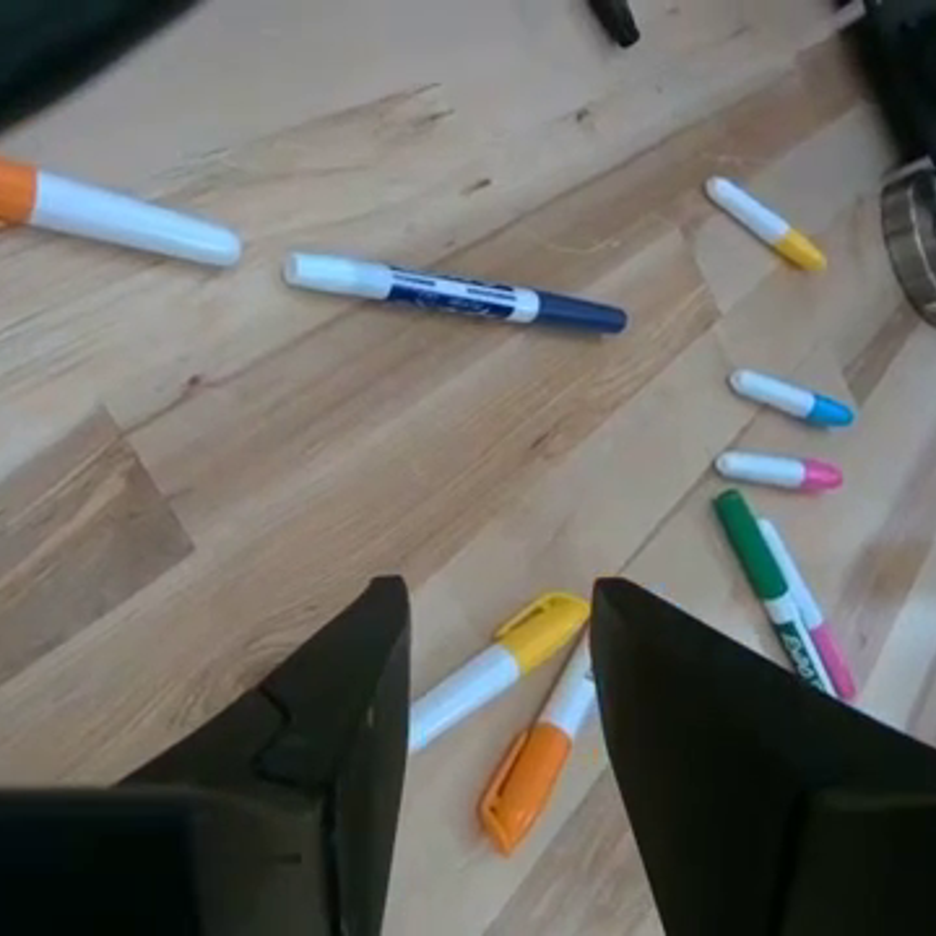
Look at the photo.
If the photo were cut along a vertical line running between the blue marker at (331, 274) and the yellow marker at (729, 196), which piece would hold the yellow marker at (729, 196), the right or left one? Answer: right
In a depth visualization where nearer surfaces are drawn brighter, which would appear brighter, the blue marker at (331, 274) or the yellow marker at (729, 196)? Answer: the blue marker
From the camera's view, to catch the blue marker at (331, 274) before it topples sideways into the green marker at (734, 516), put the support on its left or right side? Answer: right
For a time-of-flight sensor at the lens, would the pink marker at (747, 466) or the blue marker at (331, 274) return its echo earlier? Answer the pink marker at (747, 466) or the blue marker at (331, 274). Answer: the blue marker
